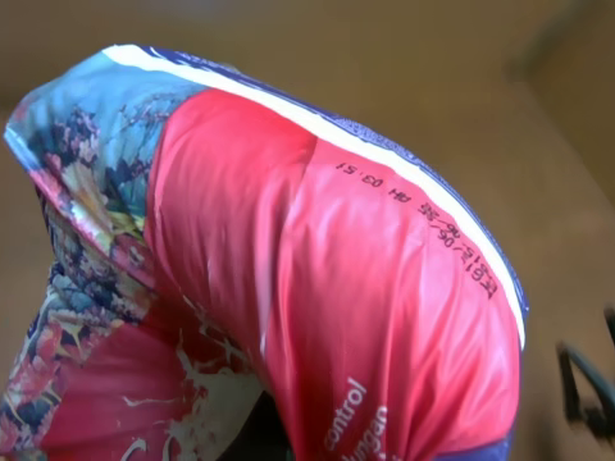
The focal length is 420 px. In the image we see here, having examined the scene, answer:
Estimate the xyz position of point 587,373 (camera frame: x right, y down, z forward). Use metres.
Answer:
(0.282, 0.144, 0.395)

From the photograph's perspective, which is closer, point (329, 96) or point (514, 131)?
point (329, 96)

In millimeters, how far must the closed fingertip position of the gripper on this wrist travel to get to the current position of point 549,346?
683

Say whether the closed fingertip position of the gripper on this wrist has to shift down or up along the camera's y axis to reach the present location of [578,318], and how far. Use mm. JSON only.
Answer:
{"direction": "down", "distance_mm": 119}

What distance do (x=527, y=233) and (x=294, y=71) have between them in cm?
50.9

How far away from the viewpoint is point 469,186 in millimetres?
753

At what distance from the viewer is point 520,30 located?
79.8 centimetres

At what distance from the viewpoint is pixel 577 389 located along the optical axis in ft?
1.353

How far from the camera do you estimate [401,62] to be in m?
0.745

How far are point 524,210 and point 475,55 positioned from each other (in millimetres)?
328

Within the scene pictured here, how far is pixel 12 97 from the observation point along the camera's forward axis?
1.722ft

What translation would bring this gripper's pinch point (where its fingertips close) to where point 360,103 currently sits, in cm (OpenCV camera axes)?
(9.3, -26.9, 66.8)

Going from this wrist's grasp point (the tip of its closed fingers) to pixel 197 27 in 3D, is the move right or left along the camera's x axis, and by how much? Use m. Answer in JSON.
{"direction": "left", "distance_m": 0.142}

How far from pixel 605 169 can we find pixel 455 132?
37.2 centimetres

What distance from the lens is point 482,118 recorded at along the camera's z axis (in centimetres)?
86.7

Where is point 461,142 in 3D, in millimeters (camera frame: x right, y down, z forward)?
(307, -174, 804)

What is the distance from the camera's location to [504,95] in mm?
939

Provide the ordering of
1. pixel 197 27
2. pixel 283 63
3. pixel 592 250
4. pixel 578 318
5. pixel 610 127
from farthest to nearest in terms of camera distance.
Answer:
pixel 610 127 > pixel 592 250 > pixel 578 318 > pixel 283 63 > pixel 197 27

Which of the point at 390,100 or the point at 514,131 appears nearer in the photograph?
the point at 390,100

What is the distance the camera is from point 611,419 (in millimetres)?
369

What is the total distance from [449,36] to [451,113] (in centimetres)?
15.9

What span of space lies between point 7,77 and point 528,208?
83.3cm

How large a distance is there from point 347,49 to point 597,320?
639 mm

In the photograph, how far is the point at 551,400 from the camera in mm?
593

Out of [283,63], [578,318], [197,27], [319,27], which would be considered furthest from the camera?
[578,318]

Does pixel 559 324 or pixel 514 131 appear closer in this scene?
pixel 559 324

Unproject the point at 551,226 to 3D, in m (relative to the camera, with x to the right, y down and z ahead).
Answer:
(0.477, -0.009, 0.776)
